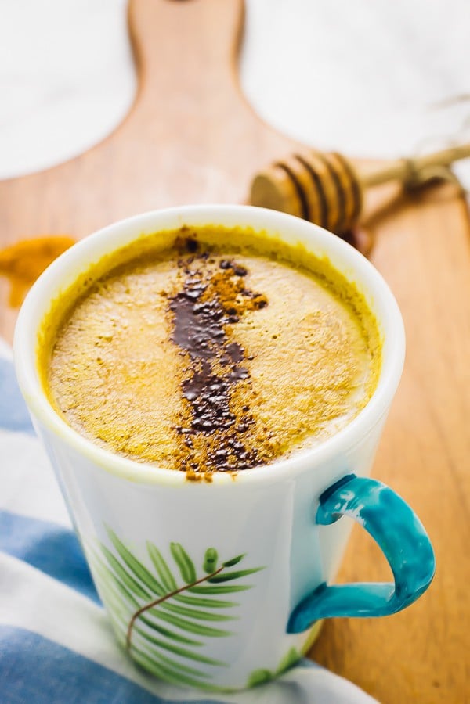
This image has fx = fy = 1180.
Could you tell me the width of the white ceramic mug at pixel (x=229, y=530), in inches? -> About 2.9 inches
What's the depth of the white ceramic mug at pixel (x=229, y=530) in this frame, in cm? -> About 27.4 centimetres
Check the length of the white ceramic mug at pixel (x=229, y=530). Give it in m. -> About 0.117 metres
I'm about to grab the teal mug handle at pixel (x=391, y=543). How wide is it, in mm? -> About 30 millimetres
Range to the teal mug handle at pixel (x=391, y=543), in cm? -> About 26.7 centimetres
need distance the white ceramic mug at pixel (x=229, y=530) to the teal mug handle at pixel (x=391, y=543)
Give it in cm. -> About 3.7 centimetres
